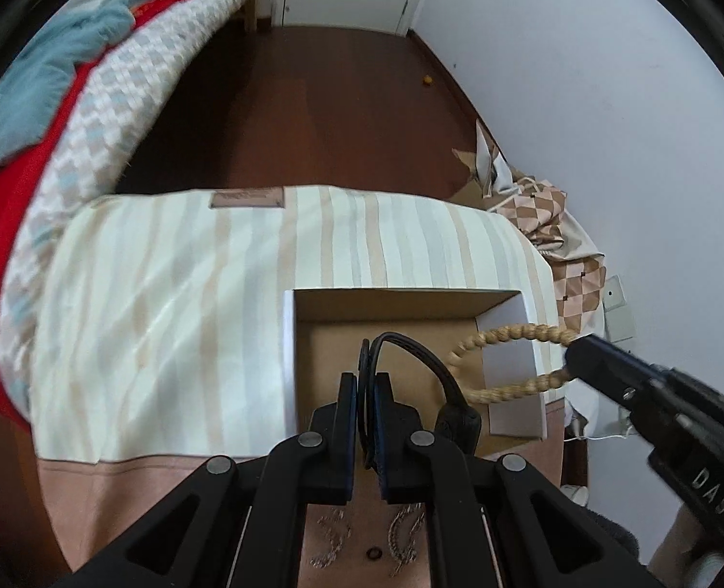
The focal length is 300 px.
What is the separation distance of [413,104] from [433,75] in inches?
17.57

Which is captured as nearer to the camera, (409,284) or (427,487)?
(427,487)

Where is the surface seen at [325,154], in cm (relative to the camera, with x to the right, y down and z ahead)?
(-11.8, -45.5, 88.8)

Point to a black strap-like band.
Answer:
[410, 348]

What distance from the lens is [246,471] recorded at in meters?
0.069

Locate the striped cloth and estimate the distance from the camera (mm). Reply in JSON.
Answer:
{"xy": [191, 290], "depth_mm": 217}

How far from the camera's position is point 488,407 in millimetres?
240

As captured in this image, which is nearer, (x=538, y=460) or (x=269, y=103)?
(x=538, y=460)

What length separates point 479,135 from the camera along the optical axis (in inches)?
27.86

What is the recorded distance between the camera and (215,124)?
2.797ft

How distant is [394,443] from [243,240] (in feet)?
0.722

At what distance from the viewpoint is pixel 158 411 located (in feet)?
0.569

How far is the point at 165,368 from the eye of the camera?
0.183m

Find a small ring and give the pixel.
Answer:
[373,551]

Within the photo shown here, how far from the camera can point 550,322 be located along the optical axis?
283 mm

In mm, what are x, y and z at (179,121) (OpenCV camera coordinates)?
(-695, -665, 827)

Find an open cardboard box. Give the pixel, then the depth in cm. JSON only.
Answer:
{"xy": [408, 300], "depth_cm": 20.6}

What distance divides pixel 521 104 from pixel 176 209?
1.149m

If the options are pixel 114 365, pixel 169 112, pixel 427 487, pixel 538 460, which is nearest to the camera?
pixel 427 487

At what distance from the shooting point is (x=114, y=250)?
0.215 meters

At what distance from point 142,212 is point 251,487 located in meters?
0.296
